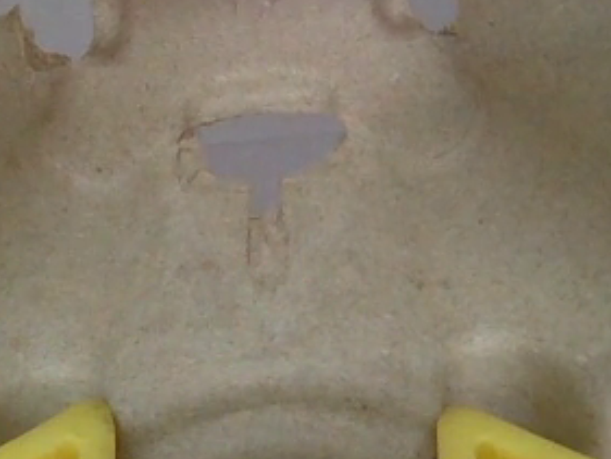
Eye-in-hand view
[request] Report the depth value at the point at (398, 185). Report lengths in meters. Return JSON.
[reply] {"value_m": 0.112}
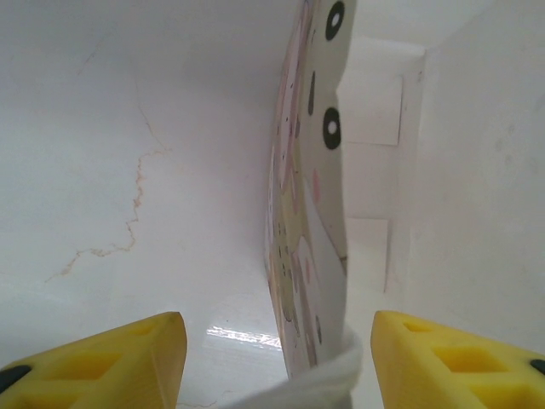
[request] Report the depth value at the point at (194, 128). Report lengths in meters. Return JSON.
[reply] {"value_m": 0.307}
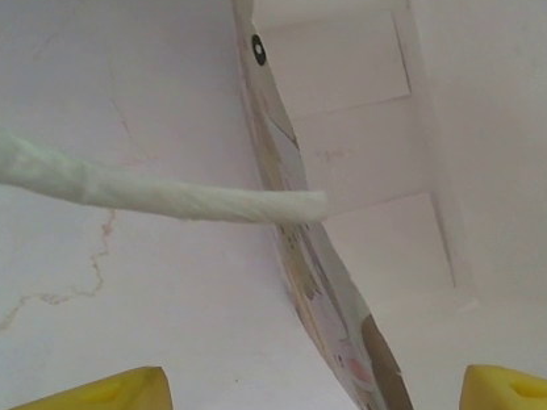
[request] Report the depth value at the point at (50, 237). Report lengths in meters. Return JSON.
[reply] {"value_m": 0.353}
